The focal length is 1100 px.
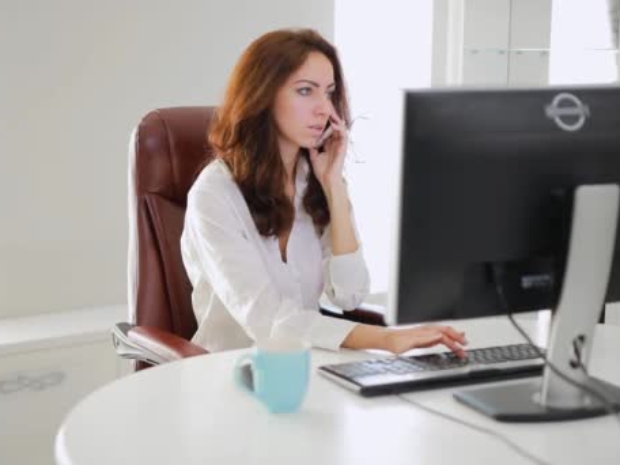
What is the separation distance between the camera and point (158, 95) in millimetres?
3350

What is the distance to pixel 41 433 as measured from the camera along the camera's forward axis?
9.60ft

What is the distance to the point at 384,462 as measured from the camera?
1336 millimetres

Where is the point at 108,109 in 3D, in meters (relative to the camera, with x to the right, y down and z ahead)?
(-0.60, -0.36, 3.25)

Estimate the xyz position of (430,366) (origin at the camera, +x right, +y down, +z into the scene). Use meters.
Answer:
(0.19, 0.21, 1.72)

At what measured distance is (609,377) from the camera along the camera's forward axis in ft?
5.67

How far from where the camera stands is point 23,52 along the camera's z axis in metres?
3.07

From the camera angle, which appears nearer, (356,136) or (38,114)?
(38,114)

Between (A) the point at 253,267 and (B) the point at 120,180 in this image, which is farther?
(B) the point at 120,180

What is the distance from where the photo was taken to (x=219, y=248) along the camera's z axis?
2125 mm

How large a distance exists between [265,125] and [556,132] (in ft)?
3.07

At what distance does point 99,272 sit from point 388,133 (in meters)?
1.19

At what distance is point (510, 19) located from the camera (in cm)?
358

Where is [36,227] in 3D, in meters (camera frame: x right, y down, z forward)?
(-0.79, -0.01, 3.17)

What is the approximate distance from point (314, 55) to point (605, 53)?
141cm

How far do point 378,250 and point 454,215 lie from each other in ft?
7.96

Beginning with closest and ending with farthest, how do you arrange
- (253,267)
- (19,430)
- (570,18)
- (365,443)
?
(365,443), (253,267), (19,430), (570,18)

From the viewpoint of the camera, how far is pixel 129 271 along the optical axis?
2.46 m

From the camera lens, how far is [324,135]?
239 cm

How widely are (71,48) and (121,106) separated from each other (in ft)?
0.76

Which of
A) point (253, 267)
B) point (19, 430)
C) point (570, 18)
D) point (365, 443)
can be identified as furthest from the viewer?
point (570, 18)

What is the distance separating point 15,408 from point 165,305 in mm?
711

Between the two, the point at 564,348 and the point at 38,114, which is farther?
the point at 38,114
